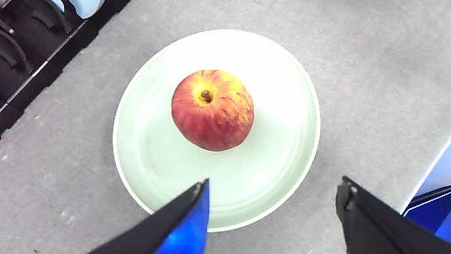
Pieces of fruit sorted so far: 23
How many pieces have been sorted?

23 pieces of fruit have been sorted so far.

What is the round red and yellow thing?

An apple

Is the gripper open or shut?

Open

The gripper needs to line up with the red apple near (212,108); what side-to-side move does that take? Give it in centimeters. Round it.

5 cm to the left, approximately.

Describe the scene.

A red and yellow apple sits on a pale green plate on a grey surface. Part of a black object with curved bars shows at the top left, and something blue and white is at the right edge. The gripper's dark fingers reach in from the bottom.

